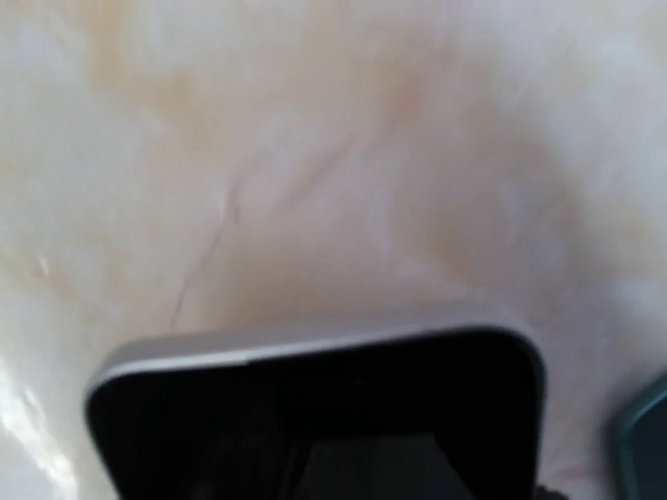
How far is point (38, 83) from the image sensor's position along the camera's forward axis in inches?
4.52

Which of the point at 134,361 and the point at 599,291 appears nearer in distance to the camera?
the point at 134,361

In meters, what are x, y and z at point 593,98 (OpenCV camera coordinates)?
(0.087, -0.050, 0.160)

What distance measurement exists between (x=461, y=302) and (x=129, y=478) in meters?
0.101

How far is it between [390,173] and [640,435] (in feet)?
0.406

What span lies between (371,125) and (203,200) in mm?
48

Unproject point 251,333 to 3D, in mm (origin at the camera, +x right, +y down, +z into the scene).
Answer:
(-19, 21, 132)

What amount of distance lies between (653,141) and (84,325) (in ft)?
0.621

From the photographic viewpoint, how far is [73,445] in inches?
4.69

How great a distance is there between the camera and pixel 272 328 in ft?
0.436

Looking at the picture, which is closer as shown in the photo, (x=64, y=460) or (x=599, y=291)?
(x=64, y=460)

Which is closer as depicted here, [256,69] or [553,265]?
[256,69]

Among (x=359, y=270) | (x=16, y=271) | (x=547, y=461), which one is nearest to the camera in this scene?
(x=16, y=271)

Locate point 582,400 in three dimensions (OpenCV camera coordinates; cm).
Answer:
(8.4, 5.0, 16.2)

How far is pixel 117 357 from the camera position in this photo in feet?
0.401

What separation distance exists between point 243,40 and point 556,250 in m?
0.110

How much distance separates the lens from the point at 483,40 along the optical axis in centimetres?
14.8

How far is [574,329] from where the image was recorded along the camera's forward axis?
0.160 m

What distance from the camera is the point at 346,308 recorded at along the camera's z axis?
0.453 ft

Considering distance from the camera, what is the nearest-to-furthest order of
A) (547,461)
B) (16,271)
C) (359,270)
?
(16,271) → (359,270) → (547,461)

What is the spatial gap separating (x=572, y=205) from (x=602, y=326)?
42mm

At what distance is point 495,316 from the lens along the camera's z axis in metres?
0.151

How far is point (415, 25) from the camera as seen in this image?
0.141 m
